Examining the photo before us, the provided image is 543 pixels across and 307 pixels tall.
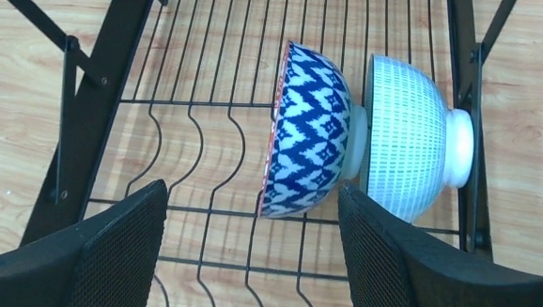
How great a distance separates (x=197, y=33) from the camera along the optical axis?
0.393 m

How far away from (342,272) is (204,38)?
24.6 centimetres

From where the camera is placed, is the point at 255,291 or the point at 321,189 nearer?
the point at 321,189

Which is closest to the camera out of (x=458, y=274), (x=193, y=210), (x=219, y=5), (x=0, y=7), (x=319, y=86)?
(x=458, y=274)

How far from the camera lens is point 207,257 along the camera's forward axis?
31.0cm

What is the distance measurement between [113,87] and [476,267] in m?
0.327

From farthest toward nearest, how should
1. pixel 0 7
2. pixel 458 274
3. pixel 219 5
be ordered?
pixel 0 7 > pixel 219 5 > pixel 458 274

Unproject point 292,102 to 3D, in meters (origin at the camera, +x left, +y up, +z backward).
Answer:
(-0.011, 0.027, -0.210)

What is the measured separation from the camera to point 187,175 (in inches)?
12.82

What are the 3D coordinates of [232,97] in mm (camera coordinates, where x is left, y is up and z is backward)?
(34, 49, -351)

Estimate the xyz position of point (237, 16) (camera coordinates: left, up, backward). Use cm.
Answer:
(3.4, 13.5, -39.1)

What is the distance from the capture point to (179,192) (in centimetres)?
33.3

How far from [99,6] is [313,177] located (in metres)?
0.348

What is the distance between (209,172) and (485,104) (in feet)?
0.745

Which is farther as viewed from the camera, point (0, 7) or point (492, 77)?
point (0, 7)

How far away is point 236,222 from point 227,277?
41 mm

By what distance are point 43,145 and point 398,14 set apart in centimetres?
35.1

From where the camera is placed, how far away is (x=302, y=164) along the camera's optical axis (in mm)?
215

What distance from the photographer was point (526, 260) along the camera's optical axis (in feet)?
0.898

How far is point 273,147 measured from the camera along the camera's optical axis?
0.209 meters

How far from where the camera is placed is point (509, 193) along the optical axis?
0.291 m

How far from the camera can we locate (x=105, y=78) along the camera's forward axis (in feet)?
1.064

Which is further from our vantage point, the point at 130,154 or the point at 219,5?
the point at 219,5
